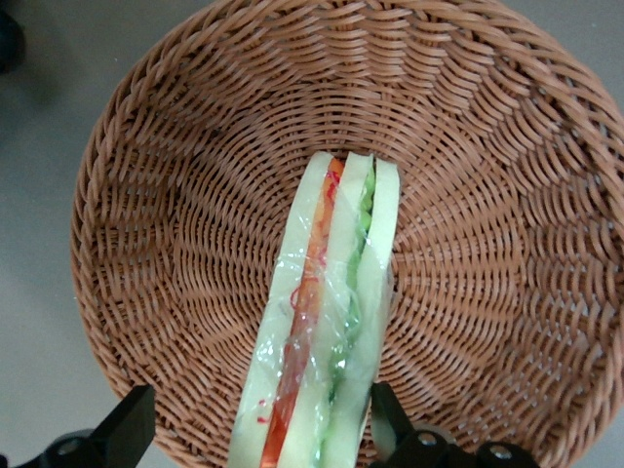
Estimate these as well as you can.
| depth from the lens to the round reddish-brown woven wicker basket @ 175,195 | 0.240 m |
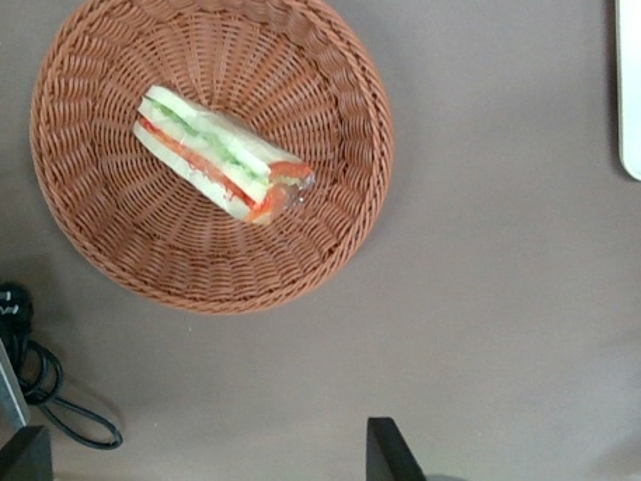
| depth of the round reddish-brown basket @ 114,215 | 0.490 m |
